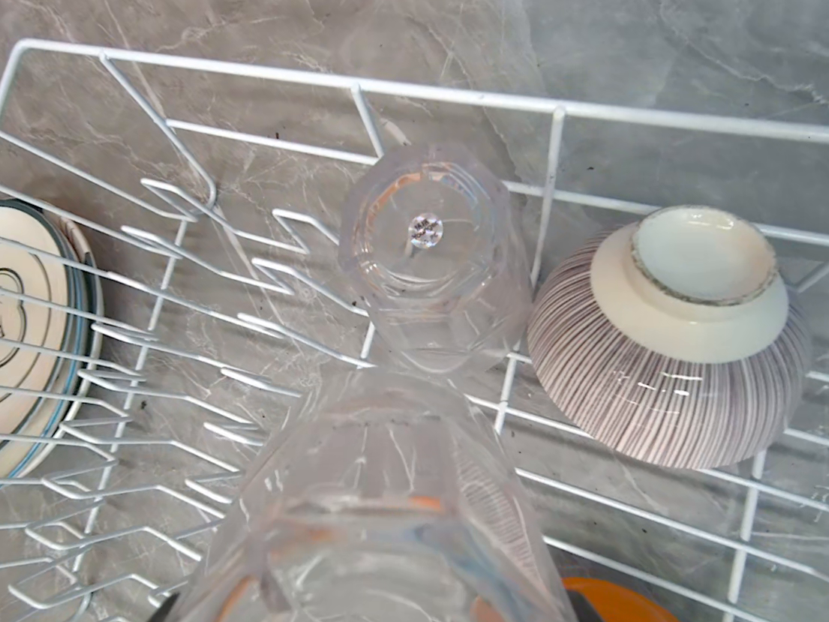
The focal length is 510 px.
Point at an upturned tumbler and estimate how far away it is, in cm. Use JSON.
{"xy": [431, 260], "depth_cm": 18.8}
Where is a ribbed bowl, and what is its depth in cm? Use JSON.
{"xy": [677, 347], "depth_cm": 18.5}
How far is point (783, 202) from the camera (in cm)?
25.6
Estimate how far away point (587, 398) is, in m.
0.207
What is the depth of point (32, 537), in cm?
34.9
